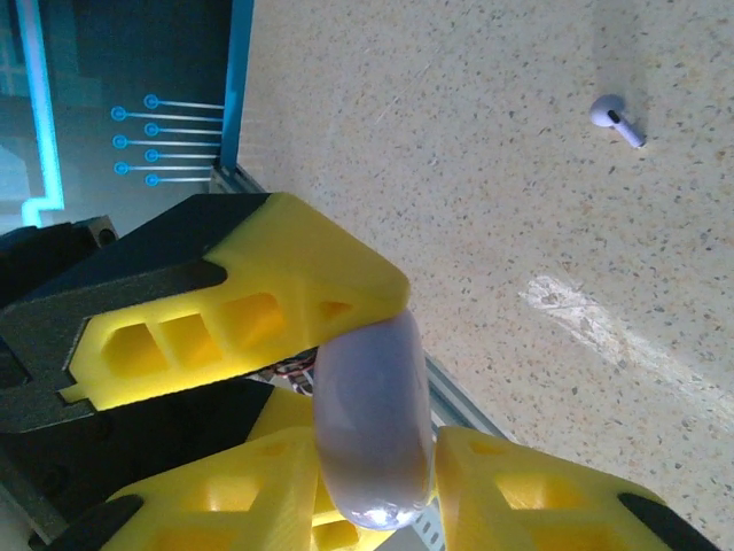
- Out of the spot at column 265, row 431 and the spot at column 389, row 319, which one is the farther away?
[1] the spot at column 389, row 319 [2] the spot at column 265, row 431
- 2
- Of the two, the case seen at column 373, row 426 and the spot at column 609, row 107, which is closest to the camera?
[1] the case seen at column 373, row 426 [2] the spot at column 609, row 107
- 1
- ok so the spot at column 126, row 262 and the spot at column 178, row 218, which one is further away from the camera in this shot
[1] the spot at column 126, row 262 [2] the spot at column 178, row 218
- 2
